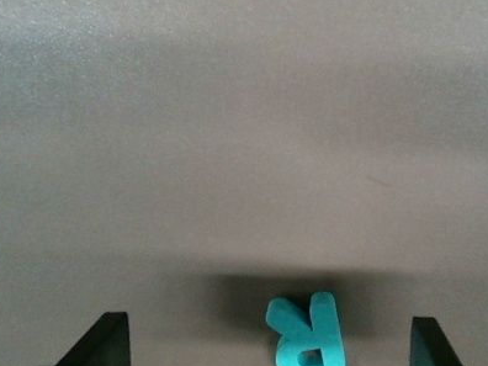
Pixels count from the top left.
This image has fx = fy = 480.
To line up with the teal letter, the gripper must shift right.
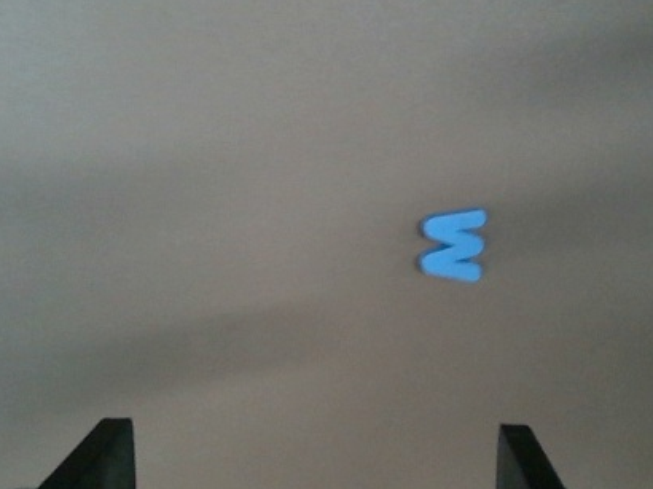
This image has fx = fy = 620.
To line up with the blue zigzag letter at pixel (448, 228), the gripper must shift right.
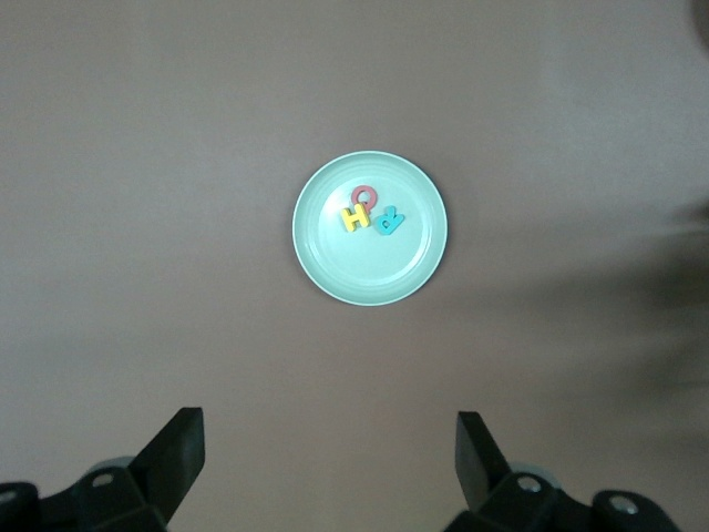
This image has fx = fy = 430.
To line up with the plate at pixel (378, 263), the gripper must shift right.
